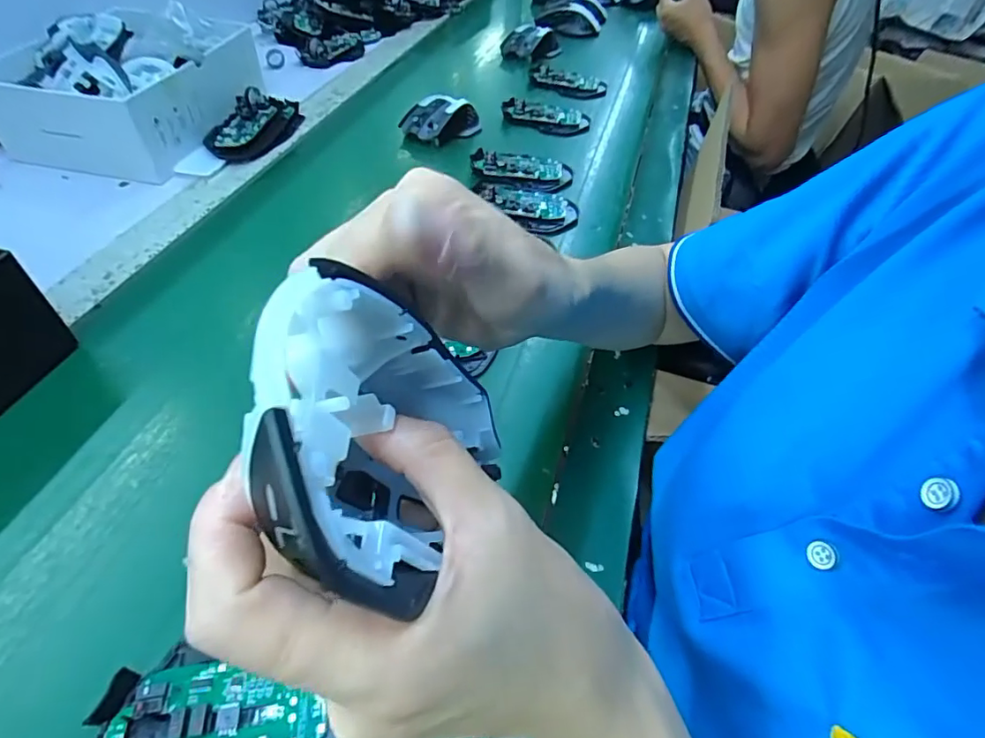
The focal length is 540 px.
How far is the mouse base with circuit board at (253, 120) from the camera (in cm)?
63.5
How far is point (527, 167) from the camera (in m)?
0.598
